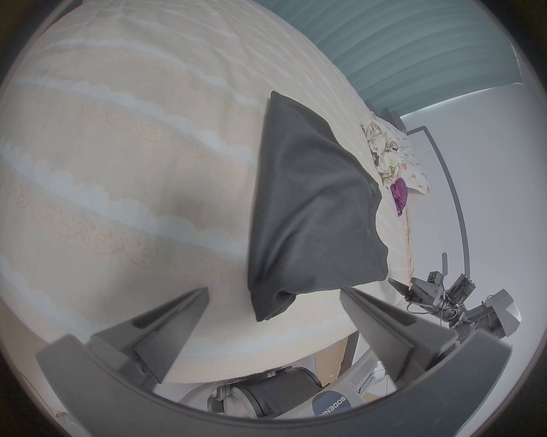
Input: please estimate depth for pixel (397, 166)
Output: around 434 millimetres
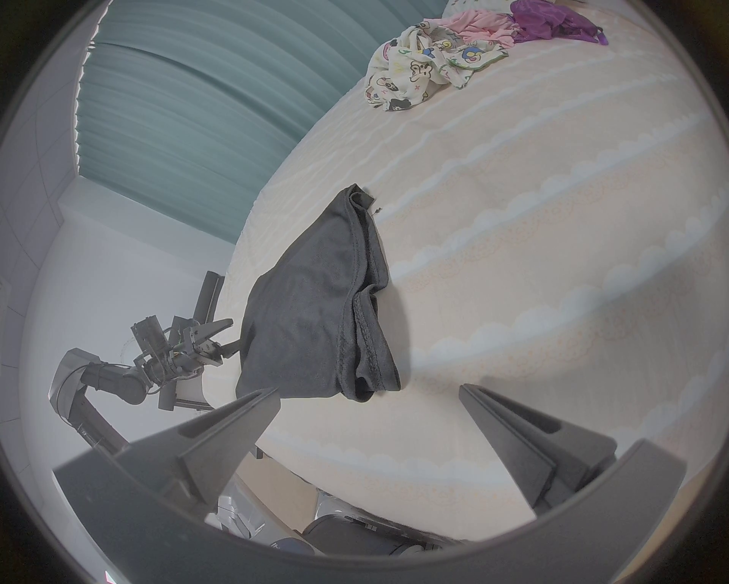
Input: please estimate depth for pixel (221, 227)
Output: around 2018 millimetres
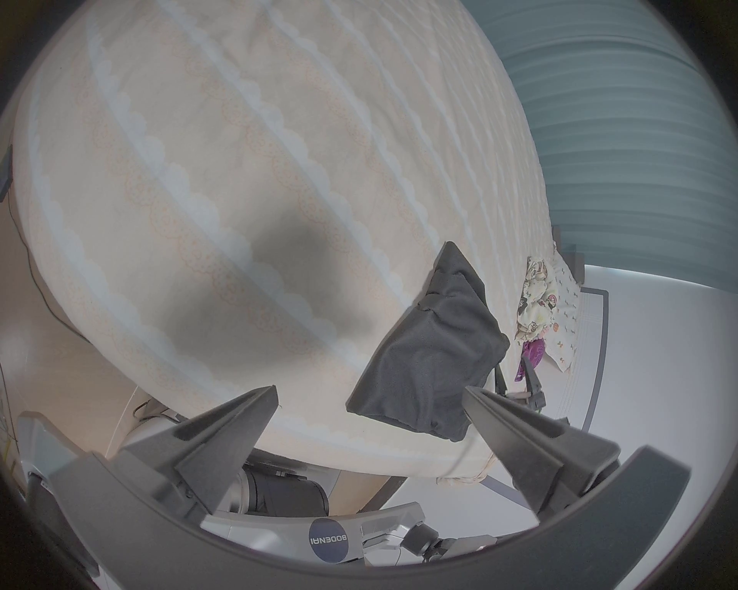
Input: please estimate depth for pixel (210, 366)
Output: around 103 millimetres
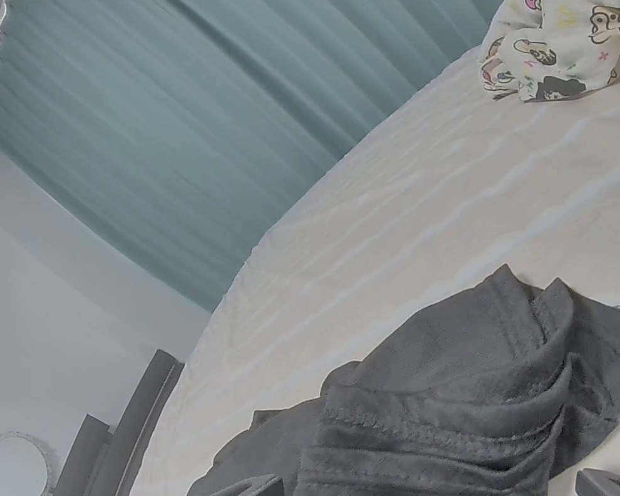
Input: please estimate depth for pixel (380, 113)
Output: around 1477 millimetres
